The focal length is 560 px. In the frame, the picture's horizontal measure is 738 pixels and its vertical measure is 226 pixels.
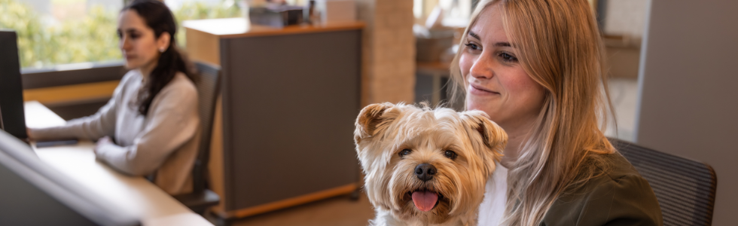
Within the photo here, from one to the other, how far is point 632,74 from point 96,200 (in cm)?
756

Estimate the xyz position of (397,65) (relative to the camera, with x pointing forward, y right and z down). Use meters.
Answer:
(3.42, 0.17, -0.29)

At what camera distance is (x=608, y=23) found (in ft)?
23.5

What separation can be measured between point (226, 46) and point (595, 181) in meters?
2.15

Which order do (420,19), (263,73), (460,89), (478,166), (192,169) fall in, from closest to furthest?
(478,166)
(460,89)
(192,169)
(263,73)
(420,19)

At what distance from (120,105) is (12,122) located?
79 centimetres

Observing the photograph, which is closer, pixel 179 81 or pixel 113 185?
pixel 113 185

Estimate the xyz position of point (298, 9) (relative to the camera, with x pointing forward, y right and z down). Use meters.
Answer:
(3.04, -0.38, -0.56)

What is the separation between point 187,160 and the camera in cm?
210

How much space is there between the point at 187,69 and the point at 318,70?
0.99m

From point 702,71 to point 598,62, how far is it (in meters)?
0.92

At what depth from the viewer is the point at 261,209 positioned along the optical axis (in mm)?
3176

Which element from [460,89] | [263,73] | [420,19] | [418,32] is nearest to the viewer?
[460,89]

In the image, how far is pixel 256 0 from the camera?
11.7 feet

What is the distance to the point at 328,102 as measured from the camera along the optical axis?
3203mm

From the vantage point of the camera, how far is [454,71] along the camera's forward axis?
4.58ft

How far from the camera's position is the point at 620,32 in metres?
7.09

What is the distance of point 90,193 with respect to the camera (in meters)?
0.50

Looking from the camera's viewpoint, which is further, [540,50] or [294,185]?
[294,185]

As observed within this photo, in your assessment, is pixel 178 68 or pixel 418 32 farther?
pixel 418 32

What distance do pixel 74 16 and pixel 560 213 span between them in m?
3.28

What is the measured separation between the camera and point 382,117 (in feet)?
3.15

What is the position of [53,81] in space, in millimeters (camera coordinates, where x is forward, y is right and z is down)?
(3203, -1806, -179)
